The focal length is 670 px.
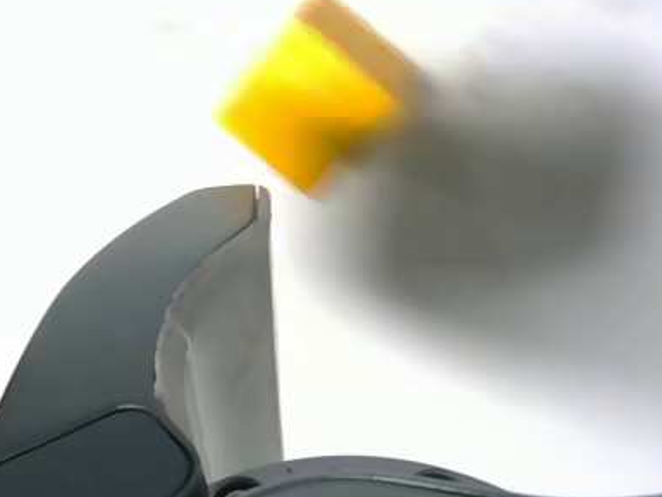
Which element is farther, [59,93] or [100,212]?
[100,212]

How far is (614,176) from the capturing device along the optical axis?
0.757ft

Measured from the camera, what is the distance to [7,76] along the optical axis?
24.8cm

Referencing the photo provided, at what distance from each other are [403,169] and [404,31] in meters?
0.047

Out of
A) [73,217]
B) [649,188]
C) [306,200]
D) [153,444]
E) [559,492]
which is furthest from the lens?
[559,492]

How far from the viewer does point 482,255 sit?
0.253m

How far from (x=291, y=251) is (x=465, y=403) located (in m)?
0.099

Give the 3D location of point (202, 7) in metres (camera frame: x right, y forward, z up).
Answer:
(-0.044, 0.223, 0.081)

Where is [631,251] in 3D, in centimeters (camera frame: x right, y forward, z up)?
(10.3, 24.3, -0.1)

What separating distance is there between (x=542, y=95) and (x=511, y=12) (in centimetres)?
2.8

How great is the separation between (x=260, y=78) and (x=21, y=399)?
0.450ft

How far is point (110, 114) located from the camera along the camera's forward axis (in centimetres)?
24.9

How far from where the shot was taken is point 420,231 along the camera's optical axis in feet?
0.827

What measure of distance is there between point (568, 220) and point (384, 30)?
0.091 m

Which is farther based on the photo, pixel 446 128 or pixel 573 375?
pixel 573 375

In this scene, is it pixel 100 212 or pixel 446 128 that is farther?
pixel 100 212

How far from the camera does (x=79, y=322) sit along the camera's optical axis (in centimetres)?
8.4

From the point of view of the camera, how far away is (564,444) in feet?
0.952

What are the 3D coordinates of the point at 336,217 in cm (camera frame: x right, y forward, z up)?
(0.1, 25.5, 1.2)

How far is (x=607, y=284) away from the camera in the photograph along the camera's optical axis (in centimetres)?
25.0

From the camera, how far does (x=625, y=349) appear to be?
0.263 m

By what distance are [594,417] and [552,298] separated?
0.060 meters

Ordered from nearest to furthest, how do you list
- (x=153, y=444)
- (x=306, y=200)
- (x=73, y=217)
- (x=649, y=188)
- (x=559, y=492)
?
1. (x=153, y=444)
2. (x=649, y=188)
3. (x=306, y=200)
4. (x=73, y=217)
5. (x=559, y=492)
